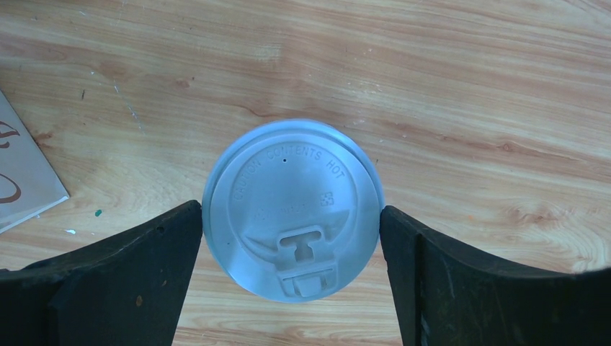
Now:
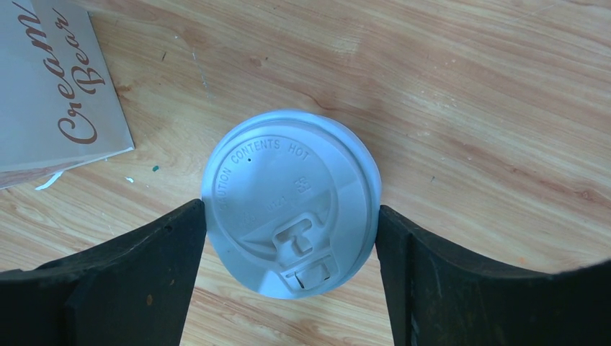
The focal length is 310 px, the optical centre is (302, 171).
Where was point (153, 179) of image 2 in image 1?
[97, 224]
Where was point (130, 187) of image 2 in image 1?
[74, 239]
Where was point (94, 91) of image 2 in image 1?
[7, 144]
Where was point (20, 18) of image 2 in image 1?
out of view
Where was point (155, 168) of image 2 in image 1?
[97, 212]
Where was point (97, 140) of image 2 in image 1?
[22, 196]
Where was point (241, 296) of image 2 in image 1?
[219, 322]
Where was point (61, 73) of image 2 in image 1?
out of view
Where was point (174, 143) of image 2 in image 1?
[113, 182]
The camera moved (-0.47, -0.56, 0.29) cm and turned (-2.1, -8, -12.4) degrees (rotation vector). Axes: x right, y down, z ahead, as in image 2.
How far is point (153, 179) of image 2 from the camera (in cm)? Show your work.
Same point in image 1: (97, 224)
Lens distortion: small
With the camera's turn undone = (97, 224) rotated by (2.1, 8, 12.4) degrees = (150, 172)
Shift in y = 172 − 179 = -7 px, too small to triangulate
Depth by eye ≈ 25.1 cm
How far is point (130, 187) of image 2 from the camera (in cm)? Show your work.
Same point in image 1: (74, 239)
Lens distortion: small
With the camera's turn undone = (74, 239) rotated by (2.1, 8, 12.4) degrees = (128, 180)
Shift in y = 180 − 187 = -7 px, too small to triangulate
Depth by eye ≈ 25.4 cm
